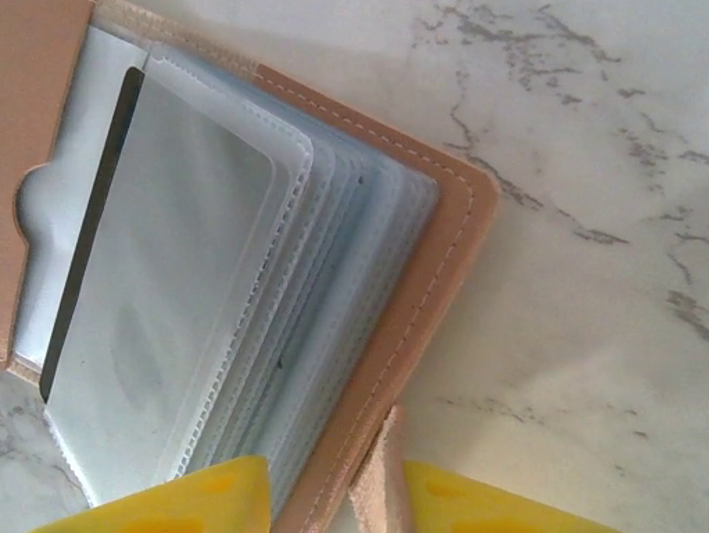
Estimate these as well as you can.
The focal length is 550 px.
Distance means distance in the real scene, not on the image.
Measured point to point, the point at (x=396, y=9) and the point at (x=695, y=253) are 6 cm apart.
Looking at the point at (x=447, y=222) and the point at (x=50, y=246), the camera sits closer to the point at (x=447, y=222).
In camera coordinates, the point at (x=81, y=128) has a depth of 12 cm.
The point at (x=146, y=128) lies at roughly 10 cm from the camera.
